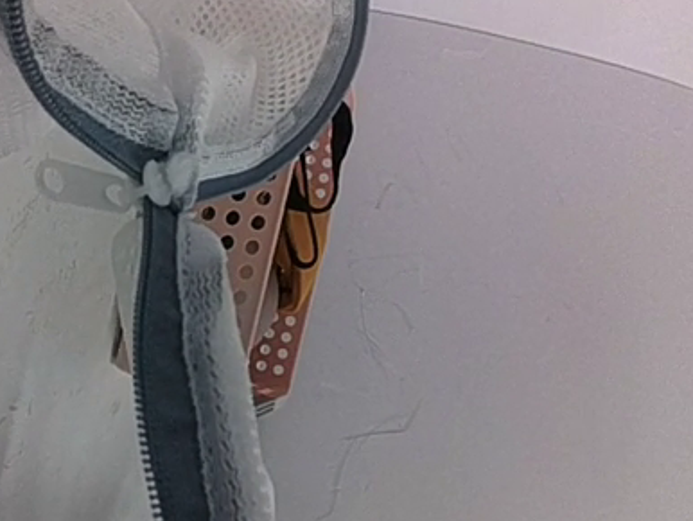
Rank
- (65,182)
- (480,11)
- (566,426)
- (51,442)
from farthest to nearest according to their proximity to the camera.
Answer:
1. (480,11)
2. (566,426)
3. (51,442)
4. (65,182)

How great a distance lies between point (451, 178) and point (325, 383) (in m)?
0.344

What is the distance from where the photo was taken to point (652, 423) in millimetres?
813

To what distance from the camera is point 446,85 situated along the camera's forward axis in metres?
0.908

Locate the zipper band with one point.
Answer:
(158, 356)

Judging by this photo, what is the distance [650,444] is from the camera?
80.8cm

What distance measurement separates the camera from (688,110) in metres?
0.892

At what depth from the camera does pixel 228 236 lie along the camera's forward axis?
0.351 meters

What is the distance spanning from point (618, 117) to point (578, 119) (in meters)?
0.070

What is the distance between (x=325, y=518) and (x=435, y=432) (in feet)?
0.642

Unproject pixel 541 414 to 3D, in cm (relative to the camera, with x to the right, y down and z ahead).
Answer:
(28.0, 21.0, 82.3)

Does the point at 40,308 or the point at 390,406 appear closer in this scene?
the point at 40,308

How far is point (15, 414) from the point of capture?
24.6cm

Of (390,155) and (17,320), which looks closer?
(17,320)

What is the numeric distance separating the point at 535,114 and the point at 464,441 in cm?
49.3

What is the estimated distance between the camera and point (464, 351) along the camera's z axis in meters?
0.842

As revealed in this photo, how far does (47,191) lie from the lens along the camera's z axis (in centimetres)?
24.5

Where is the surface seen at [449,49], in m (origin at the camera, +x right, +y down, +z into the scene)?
(0.168, -0.329, 0.919)
